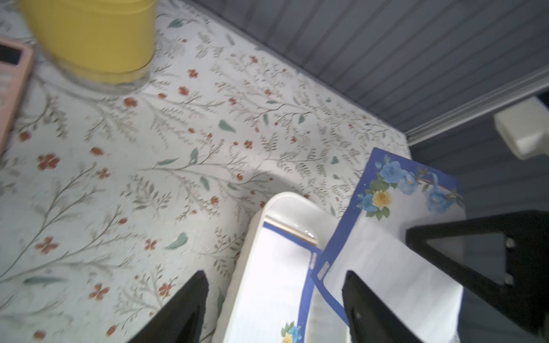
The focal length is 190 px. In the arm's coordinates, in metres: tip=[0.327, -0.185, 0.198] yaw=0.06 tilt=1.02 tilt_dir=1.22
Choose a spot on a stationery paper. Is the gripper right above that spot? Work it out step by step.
Stationery paper: pixel (405, 195)
Spot straight below the gripper: (193, 271)
Error right in the image ≈ 0.131 m
Error up in the image ≈ 0.059 m
Image right, in the arm's axes = (cos(yaw), sin(yaw)) = (cos(0.06), sin(0.06)) = (0.998, 0.060)
Image up, in the arm's axes = (-sin(yaw), cos(yaw)) = (-0.060, 0.998)
Move = error right * image right + error up * image up = 0.131 * (0.998, 0.060) + 0.059 * (-0.060, 0.998) = (0.127, 0.067) m
Goal = tip + move = (0.327, -0.185) + (0.127, 0.067) = (0.454, -0.118) m
Distance to move = sqrt(0.127^2 + 0.067^2) = 0.144 m
Lined up (within 0.02 m)? 0.144 >= 0.02, so no
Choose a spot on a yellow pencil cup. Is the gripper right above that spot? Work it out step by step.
Yellow pencil cup: pixel (96, 36)
Spot straight below the gripper: (193, 271)
Error right in the image ≈ -0.133 m
Error up in the image ≈ 0.180 m
Image right, in the arm's axes = (cos(yaw), sin(yaw)) = (cos(0.06), sin(0.06)) = (0.998, 0.060)
Image up, in the arm's axes = (-sin(yaw), cos(yaw)) = (-0.060, 0.998)
Move = error right * image right + error up * image up = -0.133 * (0.998, 0.060) + 0.180 * (-0.060, 0.998) = (-0.144, 0.172) m
Goal = tip + move = (0.327, -0.185) + (-0.144, 0.172) = (0.183, -0.013) m
Distance to move = sqrt((-0.144)^2 + 0.172^2) = 0.224 m
Lined up (within 0.02 m)? 0.224 >= 0.02, so no
